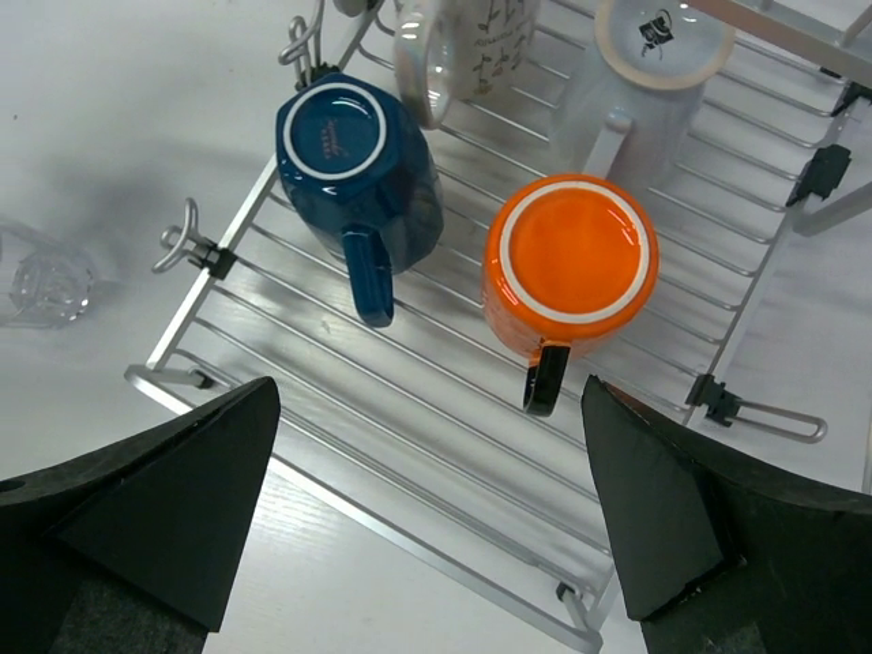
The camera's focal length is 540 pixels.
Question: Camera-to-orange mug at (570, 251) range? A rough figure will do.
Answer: I'd estimate 252 millimetres.

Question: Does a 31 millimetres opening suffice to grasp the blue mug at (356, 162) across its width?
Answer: no

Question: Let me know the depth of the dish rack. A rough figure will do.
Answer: That's 376 millimetres.

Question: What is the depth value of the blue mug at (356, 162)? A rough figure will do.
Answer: About 237 millimetres from the camera.

